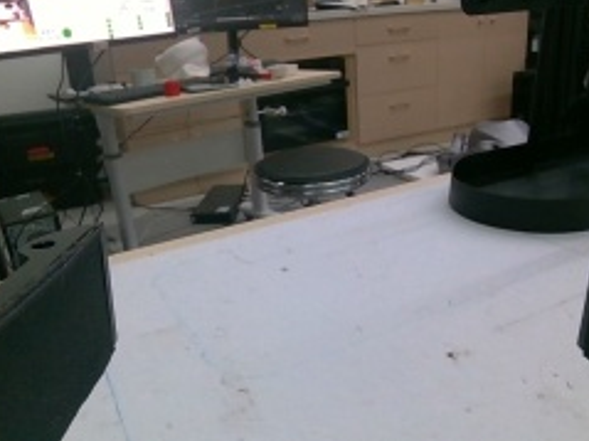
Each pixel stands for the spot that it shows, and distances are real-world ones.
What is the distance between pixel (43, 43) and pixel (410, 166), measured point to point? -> Around 1.86 m.
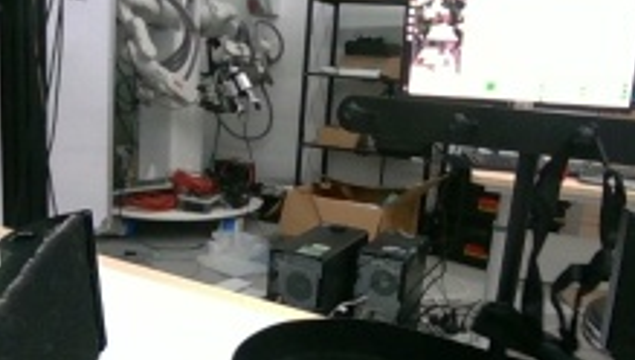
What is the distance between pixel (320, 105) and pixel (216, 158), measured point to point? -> Around 0.65 m.
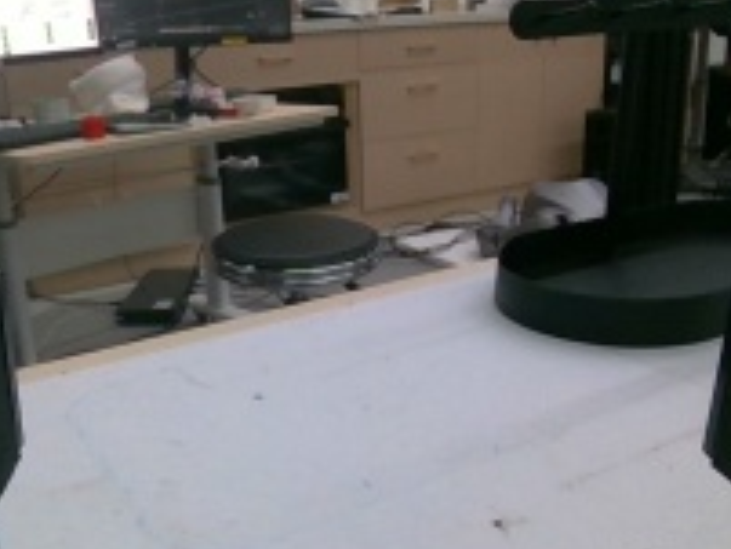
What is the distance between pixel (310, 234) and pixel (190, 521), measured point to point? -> Around 1.15 m.
